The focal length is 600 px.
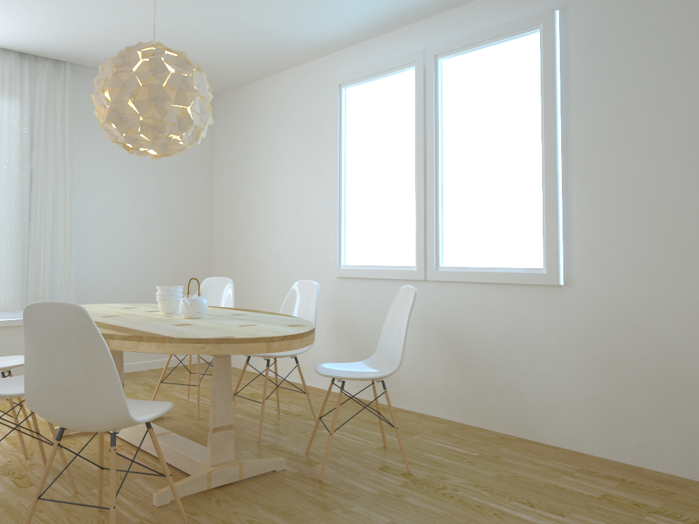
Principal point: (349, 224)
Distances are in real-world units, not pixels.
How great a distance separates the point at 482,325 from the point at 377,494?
4.60ft

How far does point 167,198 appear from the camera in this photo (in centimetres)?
582

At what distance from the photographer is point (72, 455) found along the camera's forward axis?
10.5 feet

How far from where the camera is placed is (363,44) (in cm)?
464

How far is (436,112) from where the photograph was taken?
13.3 feet

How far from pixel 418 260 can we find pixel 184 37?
2427 millimetres

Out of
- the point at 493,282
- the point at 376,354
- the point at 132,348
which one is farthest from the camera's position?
the point at 493,282

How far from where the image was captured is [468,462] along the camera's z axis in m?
3.09

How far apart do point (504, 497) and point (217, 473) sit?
4.20 feet

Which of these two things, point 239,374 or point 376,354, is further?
point 239,374

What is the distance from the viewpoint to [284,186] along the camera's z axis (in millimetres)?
5288

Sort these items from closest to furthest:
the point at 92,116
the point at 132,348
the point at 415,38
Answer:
the point at 132,348 < the point at 415,38 < the point at 92,116

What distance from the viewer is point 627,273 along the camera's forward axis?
312 centimetres

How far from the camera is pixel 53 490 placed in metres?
2.71

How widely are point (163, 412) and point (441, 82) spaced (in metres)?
2.80

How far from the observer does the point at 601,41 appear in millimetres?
3275

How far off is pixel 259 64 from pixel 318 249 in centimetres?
168

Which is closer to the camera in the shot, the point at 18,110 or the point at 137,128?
the point at 137,128

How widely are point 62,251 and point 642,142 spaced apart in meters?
4.43

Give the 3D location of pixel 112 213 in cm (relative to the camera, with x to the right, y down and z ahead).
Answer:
(-213, -10, 545)

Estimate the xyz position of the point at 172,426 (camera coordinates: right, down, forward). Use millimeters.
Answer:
(-1100, 1256, 3750)

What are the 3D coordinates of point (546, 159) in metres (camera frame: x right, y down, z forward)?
(1.12, -0.36, 3.43)

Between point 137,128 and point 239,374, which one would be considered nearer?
point 137,128
